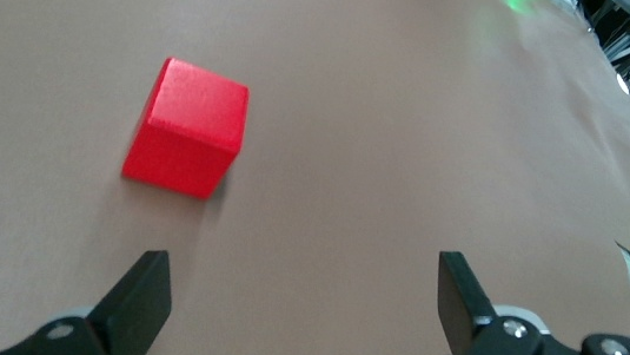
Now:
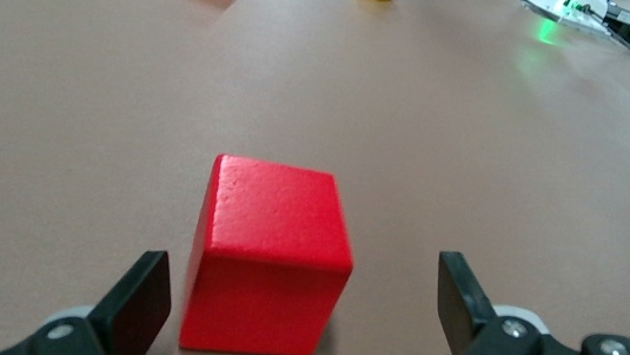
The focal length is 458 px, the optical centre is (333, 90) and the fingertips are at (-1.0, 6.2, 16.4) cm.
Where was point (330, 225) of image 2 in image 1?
[233, 122]
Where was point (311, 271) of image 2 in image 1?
[212, 147]
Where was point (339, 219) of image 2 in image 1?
[241, 119]
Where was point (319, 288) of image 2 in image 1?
[216, 159]
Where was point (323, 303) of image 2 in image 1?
[217, 168]
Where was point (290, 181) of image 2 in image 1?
[214, 87]
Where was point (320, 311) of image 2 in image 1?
[215, 173]
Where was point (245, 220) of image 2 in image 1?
[176, 106]
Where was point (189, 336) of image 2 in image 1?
[128, 169]
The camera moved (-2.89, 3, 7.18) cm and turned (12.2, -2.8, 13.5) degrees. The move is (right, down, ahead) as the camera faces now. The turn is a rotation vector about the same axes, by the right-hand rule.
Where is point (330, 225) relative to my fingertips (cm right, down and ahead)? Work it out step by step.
Match in image 1: (233, 122)
Lens distortion: small
Corrected for the turn = (233, 122) rotated by (-12.2, 2.8, -13.5) degrees = (275, 242)
Shift in x = 275 − 330 = -55 px
Pixels from centre = 275 − 333 = -58 px
Depth = (focal length × move right − pixels from centre × move ahead) / shift = (458 × (-2.89) − (-58) × 7.18) / (-55) = (-1323.62 − (-416.44)) / (-55) = -907.18 / (-55) = 16.5 cm
Right of the camera = (x − centre x) × depth / focal length = (330 − 333) × 16.5 / 458 = -0.1 cm
Down from the camera = (y − centre y) × depth / focal length = (225 − 90) × 16.5 / 458 = 4.9 cm
Offset = (right, down, depth) − fingertips = (-0.1, 4.9, 16.5) − (-1.0, 6.2, 16.4) = (0.9, -1.3, 0.1) cm
If I closed now, would that point be between the fingertips? maybe
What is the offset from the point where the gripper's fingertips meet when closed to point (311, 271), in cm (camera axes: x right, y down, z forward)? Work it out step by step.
Match in image 1: (212, 147)
Lens distortion: small
Corrected for the turn = (212, 147) rotated by (-12.2, 2.8, -13.5) degrees = (258, 274)
Shift in x = 258 − 311 = -53 px
Pixels from centre = 258 − 333 = -75 px
Depth = (focal length × move right − pixels from centre × move ahead) / shift = (458 × (-2.89) − (-75) × 7.18) / (-53) = (-1323.62 − (-538.5)) / (-53) = -785.12 / (-53) = 14.8 cm
Right of the camera = (x − centre x) × depth / focal length = (311 − 333) × 14.8 / 458 = -0.7 cm
Down from the camera = (y − centre y) × depth / focal length = (271 − 90) × 14.8 / 458 = 5.8 cm
Offset = (right, down, depth) − fingertips = (-0.7, 5.8, 14.8) − (-1.0, 6.2, 16.4) = (0.3, -0.4, -1.6) cm
If I closed now, would that point be between the fingertips? yes
